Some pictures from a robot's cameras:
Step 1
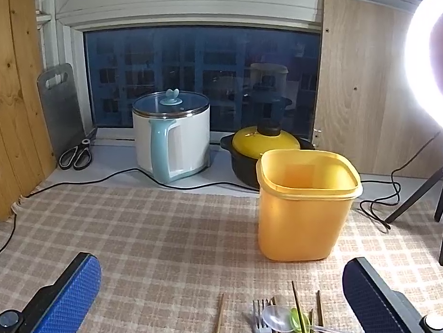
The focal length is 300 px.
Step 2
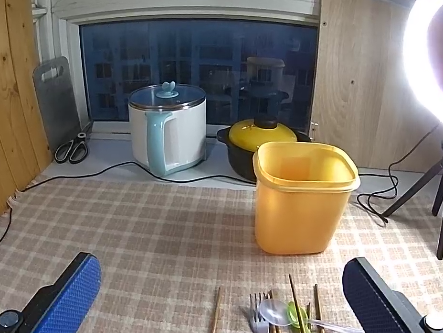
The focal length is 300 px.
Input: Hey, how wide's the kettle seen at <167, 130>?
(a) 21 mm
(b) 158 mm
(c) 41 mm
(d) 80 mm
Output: b
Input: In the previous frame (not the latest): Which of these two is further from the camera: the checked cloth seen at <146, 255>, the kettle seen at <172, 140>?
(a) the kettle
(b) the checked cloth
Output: a
